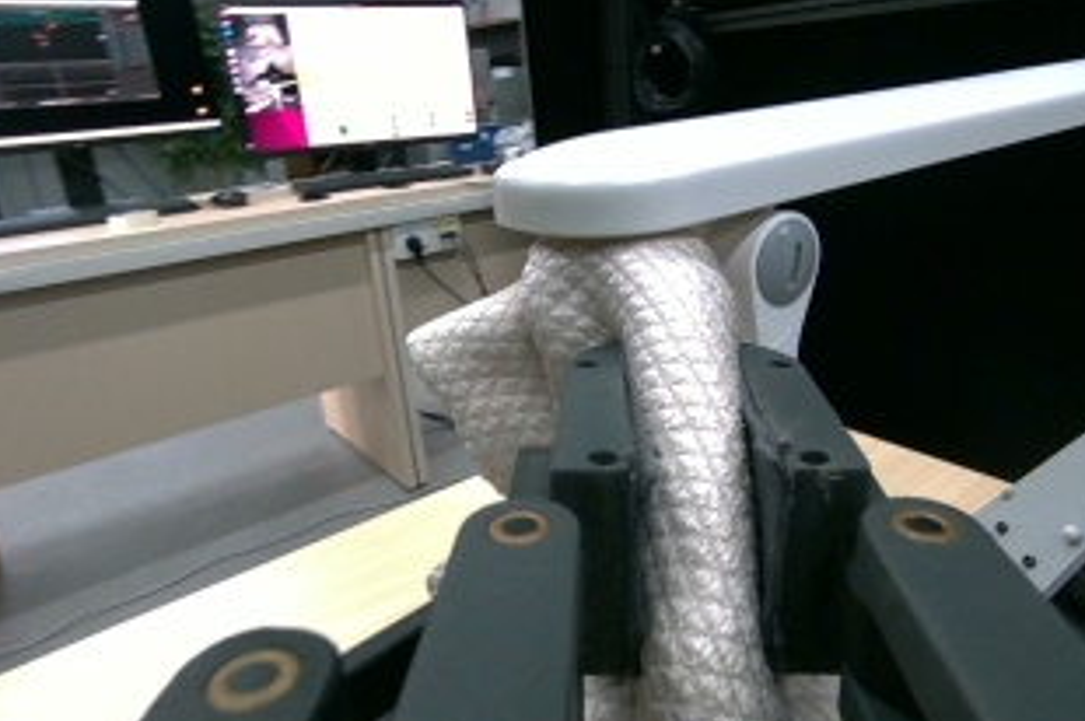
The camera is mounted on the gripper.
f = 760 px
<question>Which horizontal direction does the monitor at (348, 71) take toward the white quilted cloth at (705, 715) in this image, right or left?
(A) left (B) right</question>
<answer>(B)</answer>
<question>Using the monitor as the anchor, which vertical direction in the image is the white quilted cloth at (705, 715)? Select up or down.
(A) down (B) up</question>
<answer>(A)</answer>
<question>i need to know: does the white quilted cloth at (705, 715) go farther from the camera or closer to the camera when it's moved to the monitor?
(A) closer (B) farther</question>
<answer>(B)</answer>
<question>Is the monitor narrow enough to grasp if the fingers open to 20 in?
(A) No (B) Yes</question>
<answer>(B)</answer>
